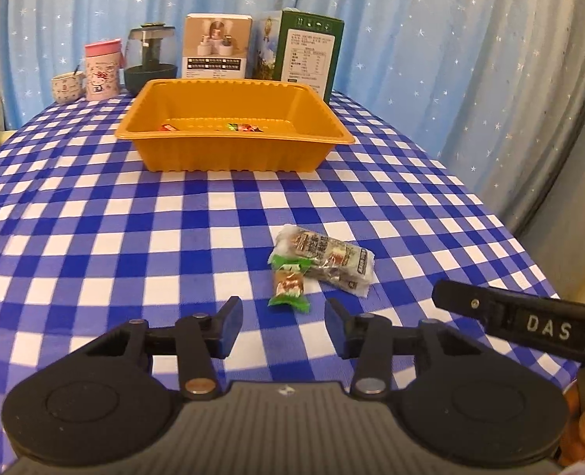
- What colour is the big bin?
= The big bin is yellow-orange.
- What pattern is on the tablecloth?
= The tablecloth has a checkered pattern.
- Is the beige box at (218, 43) or is the spot at (289, 248) the farther one from the camera?
= beige box at (218, 43)
- Which of the small green-ended candy at (290, 287) and the green box at (306, 51) is the camera farther from?
= green box
- Give me the range from the camera to the orange tray at (230, 153). In mm, please.
= 312
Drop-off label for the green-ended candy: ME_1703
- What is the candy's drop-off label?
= ME_1703
- What's the z-distance of the spot at (356, 161) from the camera? In mm, please.
= 420
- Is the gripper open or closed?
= The gripper is open.
